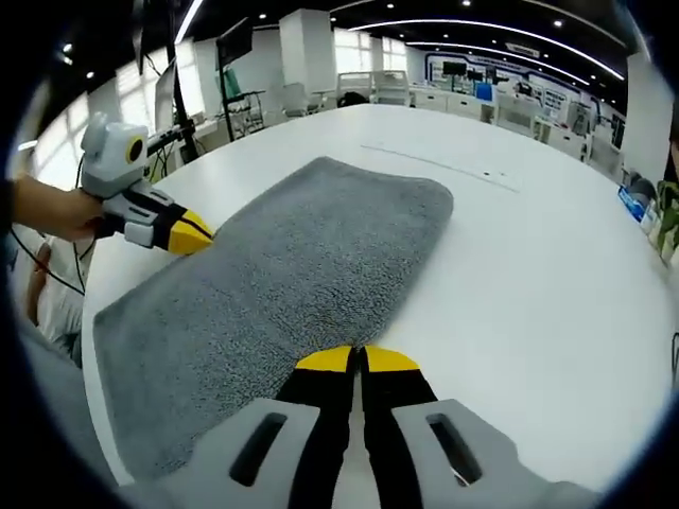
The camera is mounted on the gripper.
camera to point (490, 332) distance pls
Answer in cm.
12.1
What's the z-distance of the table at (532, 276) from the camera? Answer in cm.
14.9
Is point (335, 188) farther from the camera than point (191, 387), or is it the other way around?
point (335, 188)
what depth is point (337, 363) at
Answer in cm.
8.9
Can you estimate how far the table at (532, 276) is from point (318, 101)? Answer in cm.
385.1
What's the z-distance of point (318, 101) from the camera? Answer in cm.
308.3
